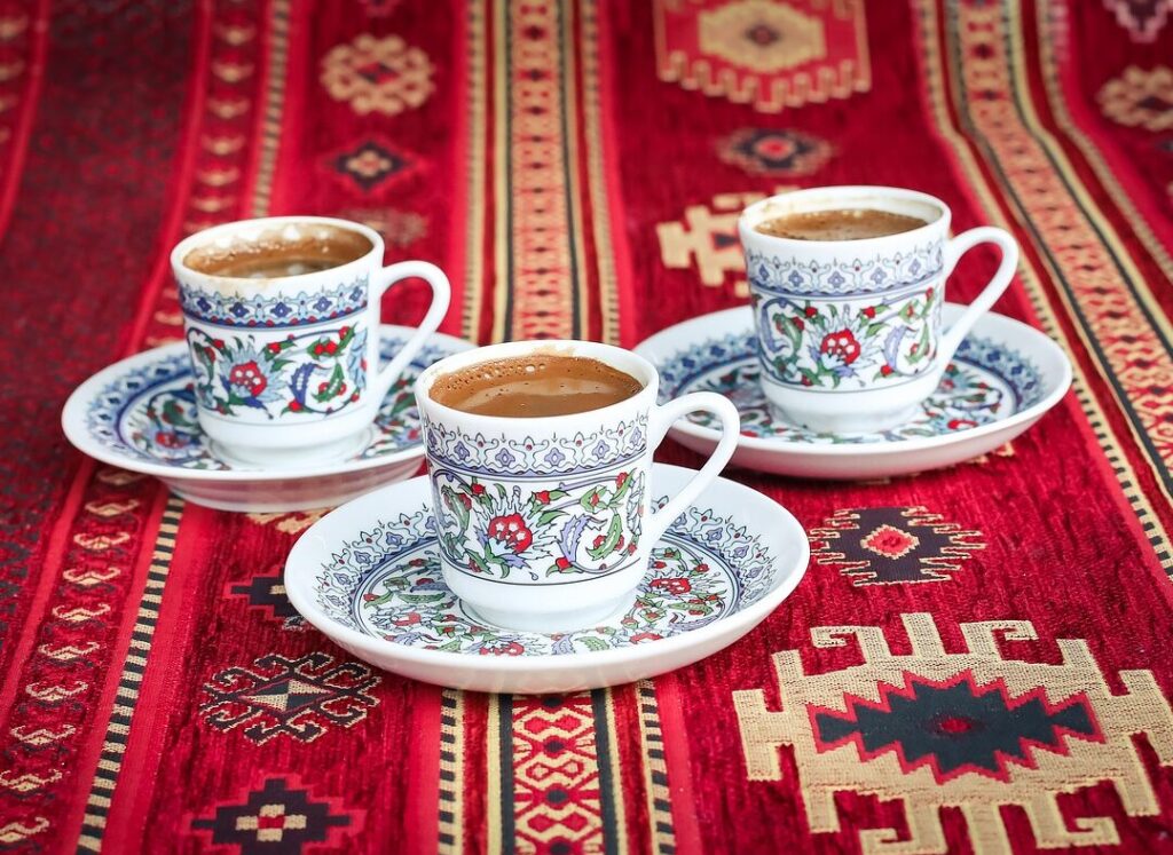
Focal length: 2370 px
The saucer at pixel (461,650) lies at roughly 553 millimeters from the camera.
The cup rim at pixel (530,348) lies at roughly 582 millimeters from the camera.
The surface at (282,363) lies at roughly 653 millimeters from the camera.
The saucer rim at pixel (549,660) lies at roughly 526 millimeters from the camera.
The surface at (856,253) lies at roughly 652 millimeters from the camera.
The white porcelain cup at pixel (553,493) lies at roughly 548 millimeters from the camera.
